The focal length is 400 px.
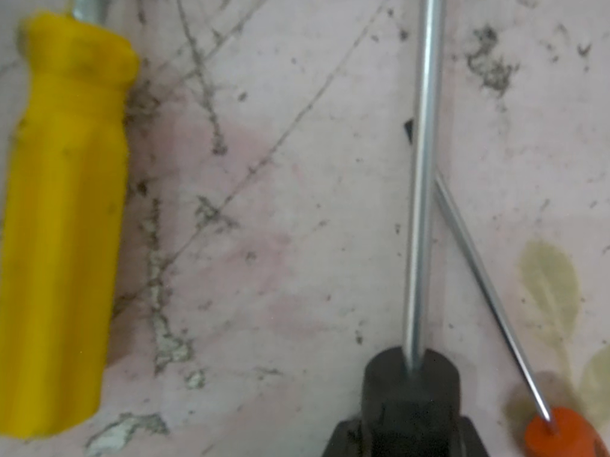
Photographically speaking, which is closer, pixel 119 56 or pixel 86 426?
pixel 119 56

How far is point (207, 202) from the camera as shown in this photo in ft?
0.299

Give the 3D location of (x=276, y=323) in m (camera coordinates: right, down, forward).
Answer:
(-0.005, 0.020, 0.095)

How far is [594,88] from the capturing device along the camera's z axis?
0.076 metres

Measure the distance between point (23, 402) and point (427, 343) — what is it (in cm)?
7.6

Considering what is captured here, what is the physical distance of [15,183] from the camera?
77 millimetres

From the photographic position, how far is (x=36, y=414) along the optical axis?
0.084m

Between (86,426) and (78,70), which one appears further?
(86,426)

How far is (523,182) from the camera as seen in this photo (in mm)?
82

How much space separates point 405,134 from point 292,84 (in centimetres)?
2.5

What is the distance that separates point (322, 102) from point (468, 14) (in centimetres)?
3.5

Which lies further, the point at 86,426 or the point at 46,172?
the point at 86,426

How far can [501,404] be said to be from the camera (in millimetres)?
94

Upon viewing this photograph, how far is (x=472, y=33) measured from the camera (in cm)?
7.7

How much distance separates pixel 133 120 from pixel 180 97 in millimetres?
10

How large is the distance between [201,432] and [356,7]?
9.4 cm

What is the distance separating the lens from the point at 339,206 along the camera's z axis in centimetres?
8.8

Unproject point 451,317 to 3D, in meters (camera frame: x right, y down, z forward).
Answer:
(0.035, 0.020, 0.090)

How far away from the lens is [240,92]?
86 millimetres

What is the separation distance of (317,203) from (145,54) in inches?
1.65

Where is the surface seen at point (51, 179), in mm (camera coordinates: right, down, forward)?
(-39, -8, 76)
